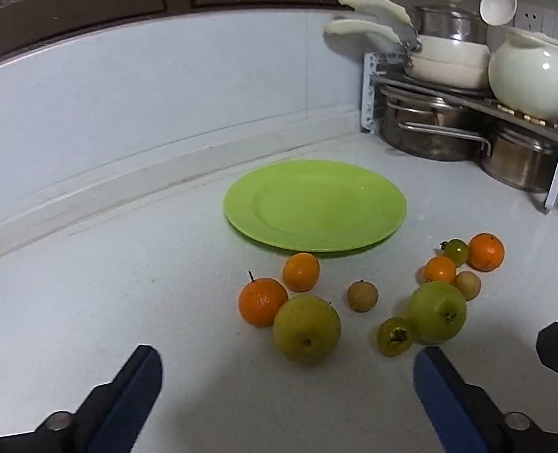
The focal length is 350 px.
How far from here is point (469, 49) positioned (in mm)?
475

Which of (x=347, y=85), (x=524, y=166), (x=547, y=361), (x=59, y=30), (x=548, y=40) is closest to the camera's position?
(x=547, y=361)

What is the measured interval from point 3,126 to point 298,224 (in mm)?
407

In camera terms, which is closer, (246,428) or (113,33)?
(246,428)

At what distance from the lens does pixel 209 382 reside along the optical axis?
239 millimetres

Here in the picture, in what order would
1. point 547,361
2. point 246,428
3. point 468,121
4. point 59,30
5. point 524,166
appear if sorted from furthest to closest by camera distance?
point 468,121 > point 524,166 > point 59,30 > point 246,428 > point 547,361

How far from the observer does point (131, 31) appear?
390mm

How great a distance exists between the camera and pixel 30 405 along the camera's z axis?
0.682ft

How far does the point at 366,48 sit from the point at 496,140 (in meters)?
0.311

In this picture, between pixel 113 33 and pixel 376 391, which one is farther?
pixel 113 33

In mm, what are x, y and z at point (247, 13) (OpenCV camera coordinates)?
(-50, -329, 470)

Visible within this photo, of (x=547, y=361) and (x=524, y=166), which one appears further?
(x=524, y=166)

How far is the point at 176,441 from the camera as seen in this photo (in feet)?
0.647

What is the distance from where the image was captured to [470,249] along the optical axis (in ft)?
1.074

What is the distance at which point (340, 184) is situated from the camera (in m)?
0.481

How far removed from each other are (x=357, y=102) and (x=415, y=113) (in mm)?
165

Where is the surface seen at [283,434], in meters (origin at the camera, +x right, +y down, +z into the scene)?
(0.002, 0.136, 0.202)

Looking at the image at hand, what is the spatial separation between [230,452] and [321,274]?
0.627 ft

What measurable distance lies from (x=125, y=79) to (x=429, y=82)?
18.89 inches

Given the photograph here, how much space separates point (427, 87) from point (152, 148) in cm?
44.7

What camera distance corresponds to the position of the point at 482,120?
1.760ft

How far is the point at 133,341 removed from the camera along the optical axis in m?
0.273

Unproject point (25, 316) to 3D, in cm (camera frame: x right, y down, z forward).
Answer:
(-26.9, 8.9, 29.3)
